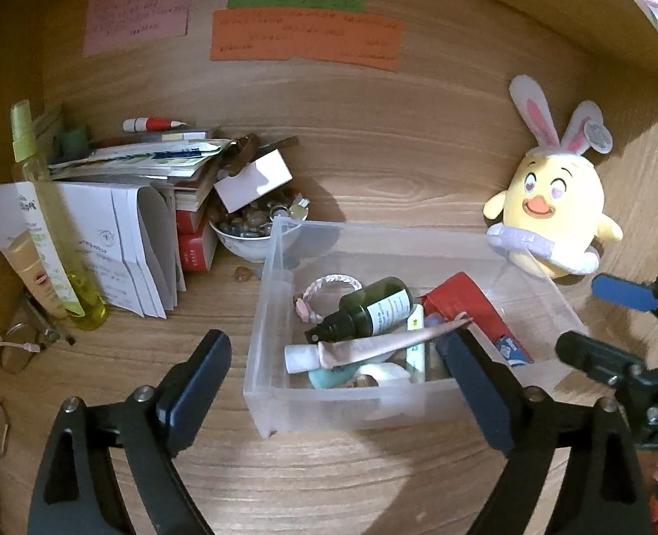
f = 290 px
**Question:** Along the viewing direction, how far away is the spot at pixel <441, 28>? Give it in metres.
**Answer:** Approximately 0.235 m.

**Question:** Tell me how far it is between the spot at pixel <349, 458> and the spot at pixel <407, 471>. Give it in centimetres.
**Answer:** About 4.2 cm.

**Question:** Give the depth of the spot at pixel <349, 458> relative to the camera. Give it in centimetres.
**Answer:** Its depth is about 16.9 cm.

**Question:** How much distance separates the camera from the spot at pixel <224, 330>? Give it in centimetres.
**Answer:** 24.6 cm, roughly.

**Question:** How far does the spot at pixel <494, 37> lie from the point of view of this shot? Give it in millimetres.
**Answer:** It's about 238 mm away.

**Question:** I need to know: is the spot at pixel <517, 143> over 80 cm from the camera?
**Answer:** No

